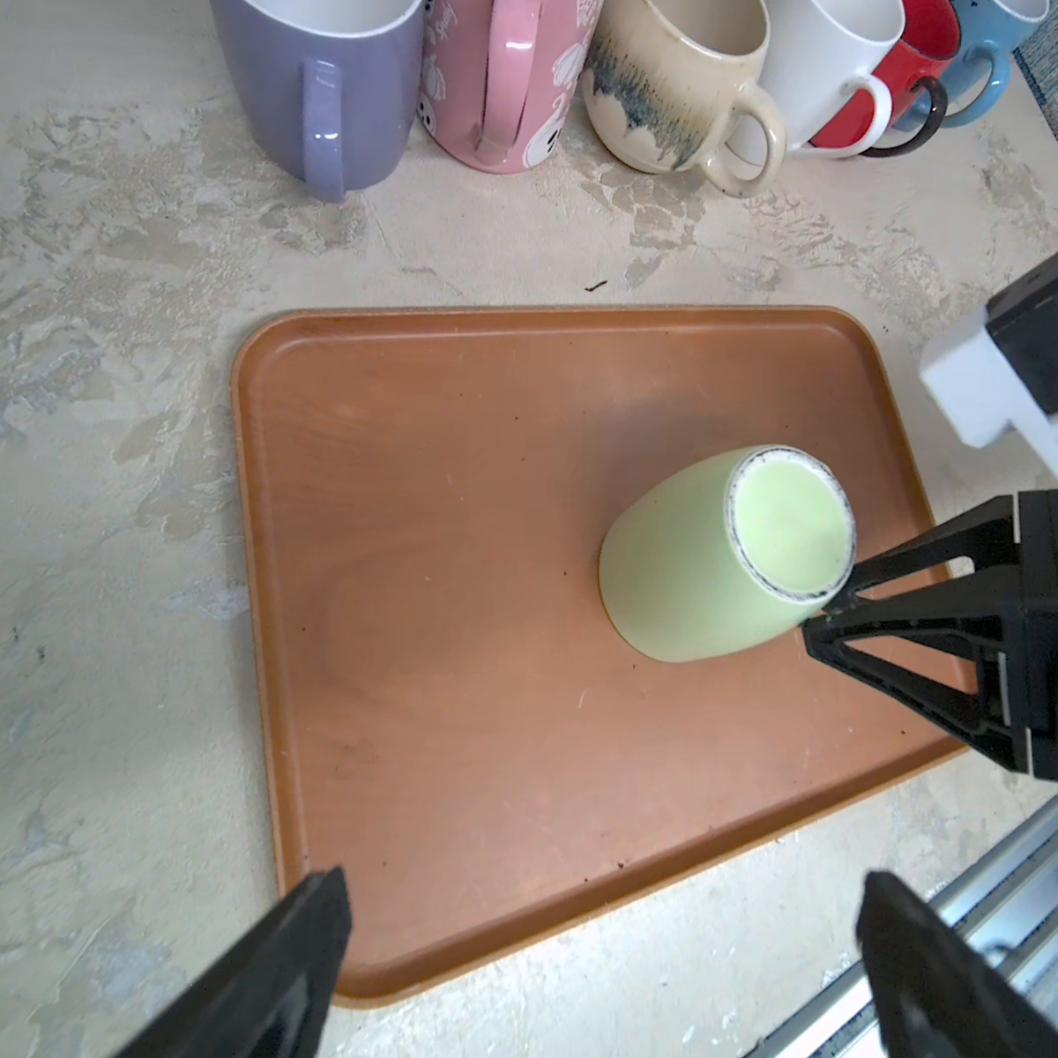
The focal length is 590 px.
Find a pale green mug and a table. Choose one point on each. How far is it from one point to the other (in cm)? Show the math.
Pale green mug: at (706, 558), depth ≈ 22.3 cm
Table: at (21, 550), depth ≈ 22.7 cm
Gap across the image ≈ 26.1 cm
Depth gap = 22.7 - 22.3 = 0.4 cm
Straight-line distance = √(gap across the image² + depth gap²) = √(26.1² + 0.4²) = 26.1 cm
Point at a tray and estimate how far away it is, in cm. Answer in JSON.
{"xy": [433, 733], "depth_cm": 25.5}
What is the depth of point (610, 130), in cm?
35.1
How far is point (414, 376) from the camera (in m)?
0.295
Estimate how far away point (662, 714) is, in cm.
29.3
